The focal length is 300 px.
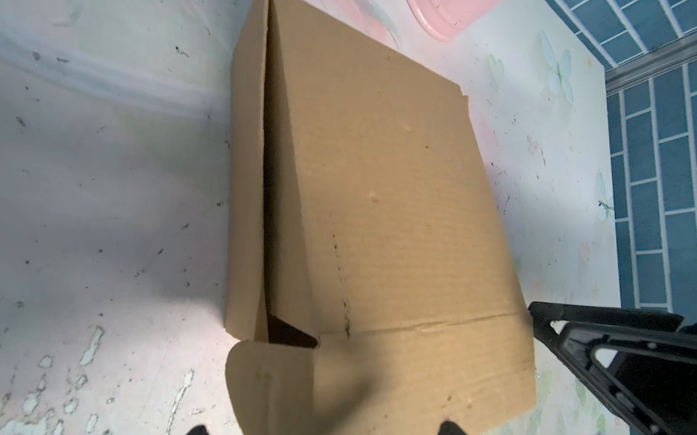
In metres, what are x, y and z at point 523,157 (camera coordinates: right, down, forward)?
(0.219, -0.067, 0.417)

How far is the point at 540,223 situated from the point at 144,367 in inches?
18.01

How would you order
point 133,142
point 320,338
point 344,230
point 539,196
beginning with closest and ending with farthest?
point 320,338 < point 344,230 < point 133,142 < point 539,196

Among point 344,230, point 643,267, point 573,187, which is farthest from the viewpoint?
point 643,267

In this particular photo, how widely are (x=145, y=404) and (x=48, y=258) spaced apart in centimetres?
7.7

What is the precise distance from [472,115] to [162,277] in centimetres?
33.6

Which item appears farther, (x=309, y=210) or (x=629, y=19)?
(x=629, y=19)

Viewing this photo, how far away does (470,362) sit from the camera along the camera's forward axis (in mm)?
145

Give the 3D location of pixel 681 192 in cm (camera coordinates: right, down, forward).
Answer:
(59.3, -3.6, 61.2)

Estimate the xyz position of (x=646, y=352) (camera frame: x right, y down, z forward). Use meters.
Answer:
(0.140, 0.061, 0.149)

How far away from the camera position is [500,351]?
0.539 feet

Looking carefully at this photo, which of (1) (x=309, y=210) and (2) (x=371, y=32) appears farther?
(2) (x=371, y=32)

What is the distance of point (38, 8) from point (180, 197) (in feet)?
0.313

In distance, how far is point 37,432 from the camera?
0.106 meters

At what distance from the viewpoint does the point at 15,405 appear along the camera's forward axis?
10.4 cm

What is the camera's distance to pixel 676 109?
2.111 ft

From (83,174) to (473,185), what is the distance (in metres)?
0.218

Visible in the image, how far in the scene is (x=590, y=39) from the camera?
62.0cm

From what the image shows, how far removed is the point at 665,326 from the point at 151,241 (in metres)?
0.283

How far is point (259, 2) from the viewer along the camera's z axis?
6.20 inches

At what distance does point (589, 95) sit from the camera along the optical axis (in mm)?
600

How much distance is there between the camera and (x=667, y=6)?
0.568 meters

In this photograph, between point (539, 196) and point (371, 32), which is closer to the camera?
point (371, 32)
